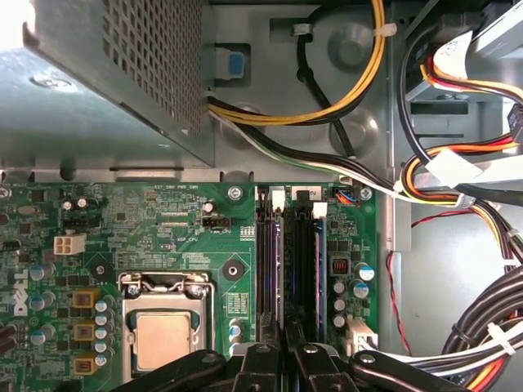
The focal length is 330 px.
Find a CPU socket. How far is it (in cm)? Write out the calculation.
Pixel: (167, 308)
Edges: (123, 327), (214, 323)
Apparent size = sqrt((214 - 123)**2 + (327 - 323)**2) = 91 px
Physical size ~ 5.0 cm
Depth = focal length * physical size / apparent size = 330 * 5.0 / 91 = 18.1 cm
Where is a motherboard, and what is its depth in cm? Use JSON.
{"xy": [126, 278], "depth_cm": 17.8}
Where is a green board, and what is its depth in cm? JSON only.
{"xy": [148, 229], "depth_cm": 18.2}
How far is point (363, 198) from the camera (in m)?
0.179
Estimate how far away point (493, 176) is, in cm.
10.5
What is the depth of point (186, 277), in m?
0.180
